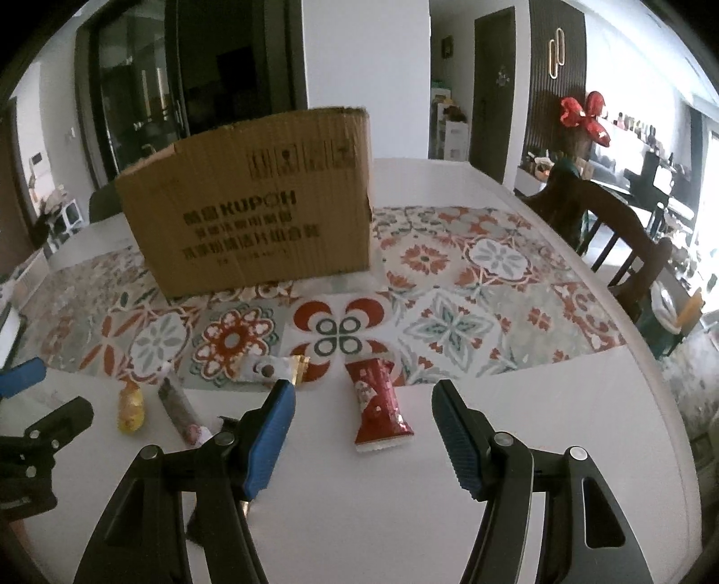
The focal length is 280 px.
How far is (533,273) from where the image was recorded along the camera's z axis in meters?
0.269

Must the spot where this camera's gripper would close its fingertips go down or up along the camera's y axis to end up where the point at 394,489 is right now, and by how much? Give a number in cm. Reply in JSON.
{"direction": "down", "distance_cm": 6.5}

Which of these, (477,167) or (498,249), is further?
(477,167)

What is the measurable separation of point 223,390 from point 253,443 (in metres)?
0.130

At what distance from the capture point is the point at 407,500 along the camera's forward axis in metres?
0.127

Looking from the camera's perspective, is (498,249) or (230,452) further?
(498,249)

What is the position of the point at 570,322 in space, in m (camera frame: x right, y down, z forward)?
(0.201, 0.013, 0.214)

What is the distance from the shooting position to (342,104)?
105.9 cm

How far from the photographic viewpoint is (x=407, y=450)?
0.150 metres

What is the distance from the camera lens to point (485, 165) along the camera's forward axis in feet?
8.595

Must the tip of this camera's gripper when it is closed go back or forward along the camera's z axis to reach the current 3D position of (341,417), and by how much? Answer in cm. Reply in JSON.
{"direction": "forward", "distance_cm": 3.8}

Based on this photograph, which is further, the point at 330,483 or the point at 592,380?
the point at 592,380

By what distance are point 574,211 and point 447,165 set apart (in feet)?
1.039

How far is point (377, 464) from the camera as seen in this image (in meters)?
0.144

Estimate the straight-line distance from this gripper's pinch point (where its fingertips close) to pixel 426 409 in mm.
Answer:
63

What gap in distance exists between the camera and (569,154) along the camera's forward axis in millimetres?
1713

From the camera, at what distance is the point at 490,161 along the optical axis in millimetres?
2508

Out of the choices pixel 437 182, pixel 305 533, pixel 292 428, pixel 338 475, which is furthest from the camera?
pixel 437 182

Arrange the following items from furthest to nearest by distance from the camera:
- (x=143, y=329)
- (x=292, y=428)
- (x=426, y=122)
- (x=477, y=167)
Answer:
(x=477, y=167)
(x=426, y=122)
(x=143, y=329)
(x=292, y=428)

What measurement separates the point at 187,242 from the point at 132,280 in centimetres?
19.1

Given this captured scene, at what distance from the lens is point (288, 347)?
209 millimetres

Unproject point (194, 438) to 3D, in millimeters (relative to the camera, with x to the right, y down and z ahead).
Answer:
(-99, 76, 128)

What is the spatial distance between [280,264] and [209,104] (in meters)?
1.646

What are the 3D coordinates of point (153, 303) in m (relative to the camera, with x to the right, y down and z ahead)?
(-0.246, -0.008, 0.256)

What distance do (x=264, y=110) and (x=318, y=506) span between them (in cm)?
171.1

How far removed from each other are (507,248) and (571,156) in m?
2.592

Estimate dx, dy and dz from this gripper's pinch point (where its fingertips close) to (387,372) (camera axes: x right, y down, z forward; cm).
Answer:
(1.4, 0.4, 4.4)
